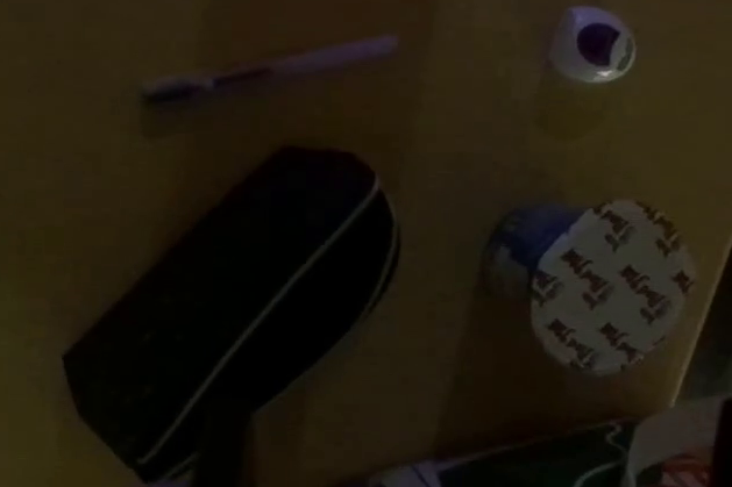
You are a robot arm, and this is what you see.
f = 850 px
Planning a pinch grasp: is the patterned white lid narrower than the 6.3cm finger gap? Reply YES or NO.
NO
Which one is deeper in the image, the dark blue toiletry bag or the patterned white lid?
patterned white lid
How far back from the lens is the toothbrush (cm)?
45.8
